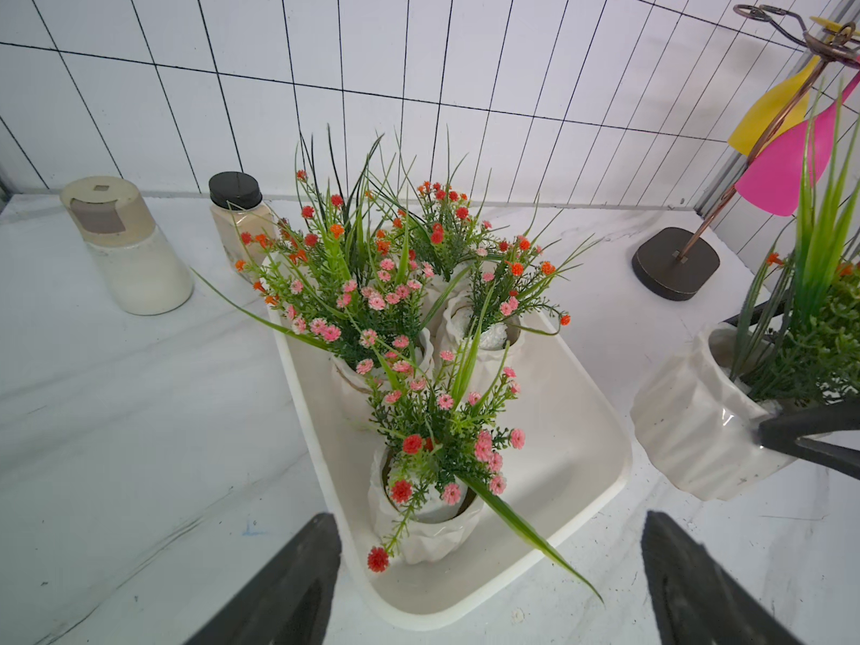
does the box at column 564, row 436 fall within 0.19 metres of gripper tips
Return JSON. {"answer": false}
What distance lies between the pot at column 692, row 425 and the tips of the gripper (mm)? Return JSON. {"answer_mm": 184}
